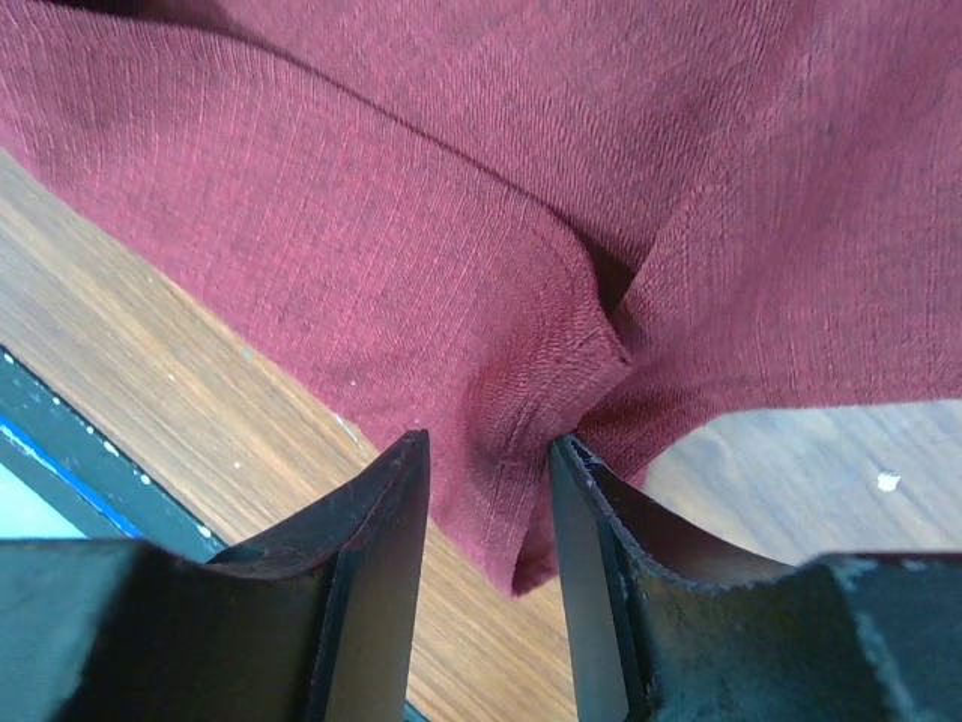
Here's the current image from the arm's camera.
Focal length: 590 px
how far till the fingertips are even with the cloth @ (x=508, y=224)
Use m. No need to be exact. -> 0.04
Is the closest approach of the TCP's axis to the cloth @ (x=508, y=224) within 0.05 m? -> Yes.
